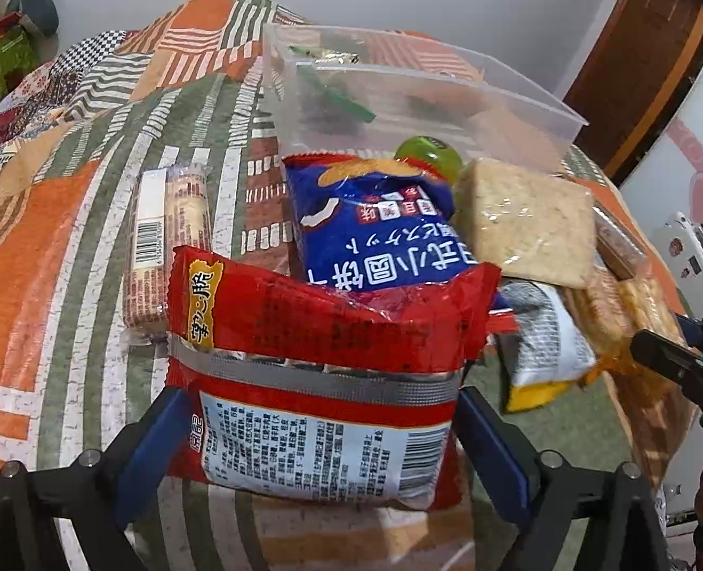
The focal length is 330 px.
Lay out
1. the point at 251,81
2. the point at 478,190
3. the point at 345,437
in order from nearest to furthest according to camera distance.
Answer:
the point at 345,437
the point at 478,190
the point at 251,81

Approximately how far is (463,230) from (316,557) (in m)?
0.152

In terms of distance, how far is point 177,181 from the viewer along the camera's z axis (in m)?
0.159

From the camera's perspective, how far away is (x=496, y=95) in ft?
0.575

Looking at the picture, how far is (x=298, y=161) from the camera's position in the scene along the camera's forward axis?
0.494 ft

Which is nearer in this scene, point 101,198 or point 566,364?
point 566,364

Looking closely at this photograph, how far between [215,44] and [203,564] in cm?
67.7

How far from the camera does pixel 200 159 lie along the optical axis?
20.3cm

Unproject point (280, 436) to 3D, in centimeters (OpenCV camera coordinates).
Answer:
(-2.1, 4.6, 8.9)

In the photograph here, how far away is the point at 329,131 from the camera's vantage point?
176 mm

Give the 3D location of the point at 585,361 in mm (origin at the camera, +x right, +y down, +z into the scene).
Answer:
(113, 34, 124)

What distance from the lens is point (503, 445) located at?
0.244 feet

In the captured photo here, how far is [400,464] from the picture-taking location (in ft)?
0.290

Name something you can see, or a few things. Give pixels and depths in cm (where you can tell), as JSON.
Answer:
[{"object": "red snack bag", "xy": [317, 359], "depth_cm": 8.7}, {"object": "patchwork counter", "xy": [29, 295]}]

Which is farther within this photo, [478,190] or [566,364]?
[478,190]

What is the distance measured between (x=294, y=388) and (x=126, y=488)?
0.180 feet

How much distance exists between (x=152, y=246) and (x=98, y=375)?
0.066m

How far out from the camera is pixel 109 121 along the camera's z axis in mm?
216
